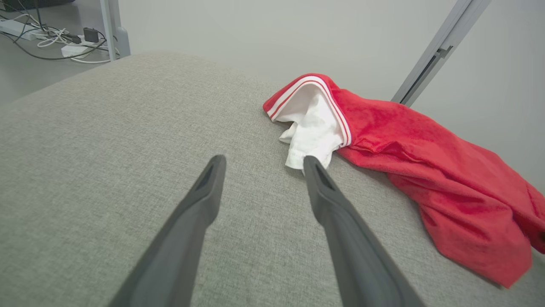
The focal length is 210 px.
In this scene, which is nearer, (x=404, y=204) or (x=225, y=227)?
(x=225, y=227)

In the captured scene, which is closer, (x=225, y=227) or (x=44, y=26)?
(x=225, y=227)

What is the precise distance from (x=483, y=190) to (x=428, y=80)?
53.2 cm

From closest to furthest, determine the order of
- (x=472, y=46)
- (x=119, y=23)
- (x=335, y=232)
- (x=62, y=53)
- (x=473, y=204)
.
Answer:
1. (x=335, y=232)
2. (x=473, y=204)
3. (x=472, y=46)
4. (x=119, y=23)
5. (x=62, y=53)

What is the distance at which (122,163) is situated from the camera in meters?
0.175

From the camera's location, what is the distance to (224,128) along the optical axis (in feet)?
0.778

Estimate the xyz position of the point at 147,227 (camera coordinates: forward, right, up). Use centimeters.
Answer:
(14.4, -8.7, -5.6)

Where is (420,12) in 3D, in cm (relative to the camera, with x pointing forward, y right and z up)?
(50.5, 37.4, 34.1)

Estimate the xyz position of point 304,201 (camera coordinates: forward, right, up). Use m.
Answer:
(0.188, 0.030, -0.048)

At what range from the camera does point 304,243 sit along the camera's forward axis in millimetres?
161

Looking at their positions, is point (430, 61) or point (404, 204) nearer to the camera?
point (404, 204)

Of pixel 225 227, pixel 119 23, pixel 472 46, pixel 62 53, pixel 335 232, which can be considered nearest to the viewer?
pixel 335 232

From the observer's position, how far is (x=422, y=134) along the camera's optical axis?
0.797 ft

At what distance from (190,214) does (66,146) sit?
18.8cm

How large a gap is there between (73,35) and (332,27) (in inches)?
49.57

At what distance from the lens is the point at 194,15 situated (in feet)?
2.101

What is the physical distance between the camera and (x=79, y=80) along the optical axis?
10.12 inches

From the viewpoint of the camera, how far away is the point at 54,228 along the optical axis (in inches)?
5.11

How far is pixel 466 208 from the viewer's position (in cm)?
18.6

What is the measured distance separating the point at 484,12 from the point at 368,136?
0.567 m

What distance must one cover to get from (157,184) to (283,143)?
13.3cm

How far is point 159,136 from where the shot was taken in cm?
20.7

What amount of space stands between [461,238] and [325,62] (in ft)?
1.872
